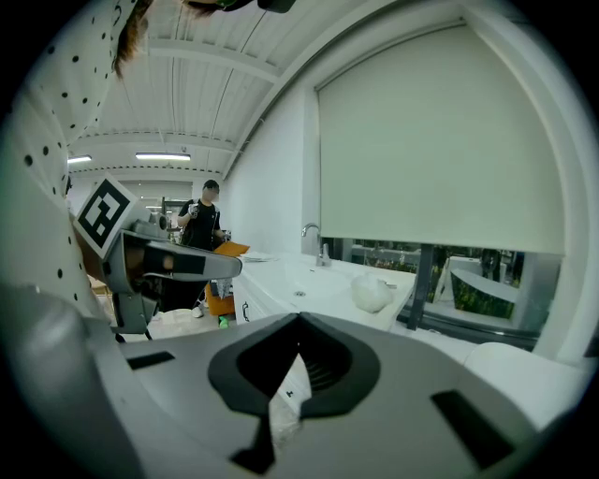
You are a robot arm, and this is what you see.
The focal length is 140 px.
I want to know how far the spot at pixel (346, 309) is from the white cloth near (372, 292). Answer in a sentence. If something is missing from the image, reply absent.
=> The distance is about 8.5 cm.
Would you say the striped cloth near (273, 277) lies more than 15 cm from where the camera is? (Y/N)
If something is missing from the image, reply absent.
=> absent
